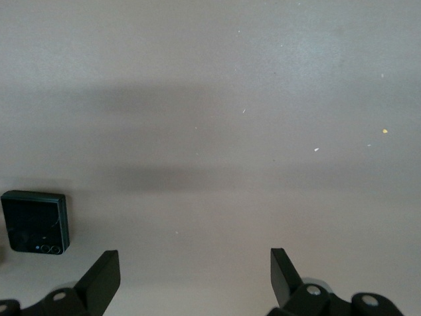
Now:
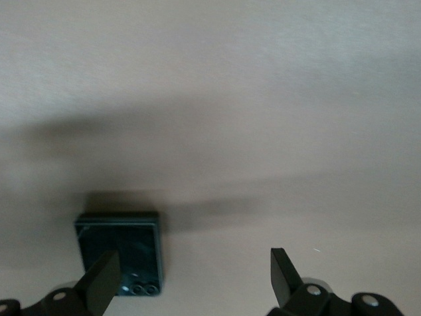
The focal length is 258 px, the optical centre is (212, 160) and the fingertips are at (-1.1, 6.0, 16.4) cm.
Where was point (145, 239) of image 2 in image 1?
[52, 212]
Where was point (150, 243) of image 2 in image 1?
[55, 216]
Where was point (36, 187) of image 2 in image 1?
out of view
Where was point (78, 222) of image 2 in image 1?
[4, 196]
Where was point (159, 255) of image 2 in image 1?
[63, 224]
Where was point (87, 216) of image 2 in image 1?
[12, 193]
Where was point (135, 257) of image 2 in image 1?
[45, 224]
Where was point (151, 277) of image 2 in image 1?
[56, 240]
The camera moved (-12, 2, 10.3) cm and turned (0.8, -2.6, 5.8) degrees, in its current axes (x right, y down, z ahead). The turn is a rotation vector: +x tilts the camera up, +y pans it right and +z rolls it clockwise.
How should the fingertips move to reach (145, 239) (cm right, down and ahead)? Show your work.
Match in image 1: (52, 212)
Lens distortion: small
Corrected for the turn = (52, 212) rotated by (-0.8, 2.6, -5.8) degrees = (73, 229)
Parallax in x = 73 - 145 = -72 px
Pixels from centre = 73 - 212 = -139 px
Depth = (focal length × move right - pixels from centre × move ahead) / parallax = (258 × (-12) - (-139) × 10.3) / (-72) = (-3096 - (-1431.7)) / (-72) = -1664.3 / (-72) = 23.1 cm
Right of the camera = (x - centre x) × depth / focal length = (145 - 212) × 23.1 / 258 = -6.0 cm
Down from the camera = (y - centre y) × depth / focal length = (239 - 160) × 23.1 / 258 = 7.1 cm
Offset = (right, down, depth) - fingertips = (-6.0, 7.1, 23.1) - (-1.1, 6.0, 16.4) = (-4.9, 1.1, 6.7) cm
Between the fingers? no
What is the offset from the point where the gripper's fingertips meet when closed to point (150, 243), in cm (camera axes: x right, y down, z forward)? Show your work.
Match in image 1: (55, 216)
Lens distortion: small
Corrected for the turn = (55, 216) rotated by (-0.8, 2.6, -5.8) degrees = (77, 233)
Parallax in x = 77 - 150 = -73 px
Pixels from centre = 77 - 212 = -135 px
Depth = (focal length × move right - pixels from centre × move ahead) / parallax = (258 × (-12) - (-135) × 10.3) / (-73) = (-3096 - (-1390.5)) / (-73) = -1705.5 / (-73) = 23.4 cm
Right of the camera = (x - centre x) × depth / focal length = (150 - 212) × 23.4 / 258 = -5.6 cm
Down from the camera = (y - centre y) × depth / focal length = (243 - 160) × 23.4 / 258 = 7.5 cm
Offset = (right, down, depth) - fingertips = (-5.6, 7.5, 23.4) - (-1.1, 6.0, 16.4) = (-4.5, 1.5, 7.0) cm
Between the fingers? no
